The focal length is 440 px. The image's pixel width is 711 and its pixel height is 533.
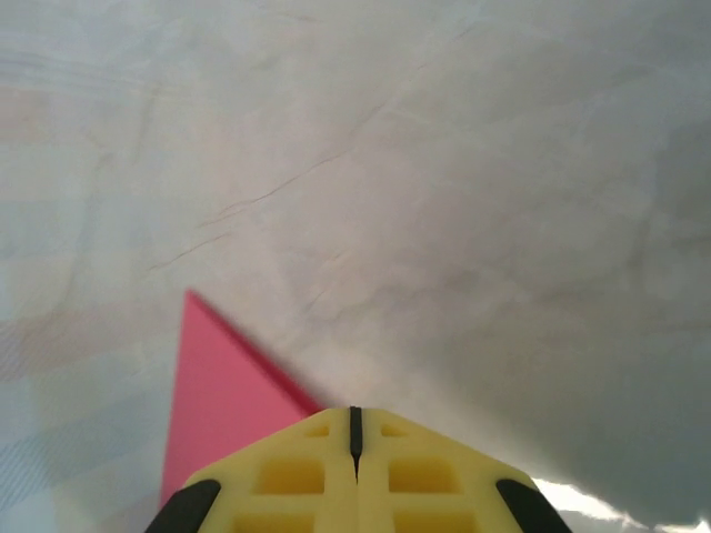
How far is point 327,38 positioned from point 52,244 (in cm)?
23.7

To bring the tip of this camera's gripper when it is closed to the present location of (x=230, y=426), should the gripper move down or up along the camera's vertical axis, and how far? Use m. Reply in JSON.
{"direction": "down", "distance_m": 0.024}

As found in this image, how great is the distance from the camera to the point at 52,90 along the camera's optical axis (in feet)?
0.736

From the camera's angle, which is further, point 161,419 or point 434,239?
point 161,419

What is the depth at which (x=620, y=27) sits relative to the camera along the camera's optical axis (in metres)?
0.071

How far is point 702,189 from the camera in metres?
0.068

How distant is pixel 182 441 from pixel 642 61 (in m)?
0.203

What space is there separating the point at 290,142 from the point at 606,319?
89 millimetres

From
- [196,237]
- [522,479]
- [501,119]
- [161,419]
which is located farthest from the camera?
[161,419]

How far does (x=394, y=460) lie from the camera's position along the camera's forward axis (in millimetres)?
70

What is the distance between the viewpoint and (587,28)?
0.243 ft

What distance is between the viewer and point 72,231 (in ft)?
0.783

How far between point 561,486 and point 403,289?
0.053 m

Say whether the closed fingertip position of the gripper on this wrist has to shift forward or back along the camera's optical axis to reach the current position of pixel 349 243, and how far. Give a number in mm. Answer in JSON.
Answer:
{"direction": "forward", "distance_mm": 22}

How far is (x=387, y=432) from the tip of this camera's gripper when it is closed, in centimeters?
1.5

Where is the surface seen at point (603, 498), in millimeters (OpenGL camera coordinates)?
(49, -45, -84)

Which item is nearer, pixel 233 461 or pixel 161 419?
pixel 233 461

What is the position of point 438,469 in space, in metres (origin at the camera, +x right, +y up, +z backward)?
(0.014, -0.032, -0.070)

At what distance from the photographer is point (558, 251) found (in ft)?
0.271

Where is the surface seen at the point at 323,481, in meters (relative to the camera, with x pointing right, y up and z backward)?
(-0.004, -0.033, -0.067)

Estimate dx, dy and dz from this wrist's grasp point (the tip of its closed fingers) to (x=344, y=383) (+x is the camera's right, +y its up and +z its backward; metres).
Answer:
(-0.003, 0.002, -0.031)

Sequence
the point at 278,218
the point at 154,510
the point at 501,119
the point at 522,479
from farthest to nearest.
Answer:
the point at 154,510, the point at 278,218, the point at 501,119, the point at 522,479

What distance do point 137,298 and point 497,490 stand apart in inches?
7.25

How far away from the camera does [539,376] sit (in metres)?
0.088

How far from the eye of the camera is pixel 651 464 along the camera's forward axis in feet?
0.256

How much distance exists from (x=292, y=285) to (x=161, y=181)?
0.079m

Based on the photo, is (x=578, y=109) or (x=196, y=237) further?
(x=196, y=237)
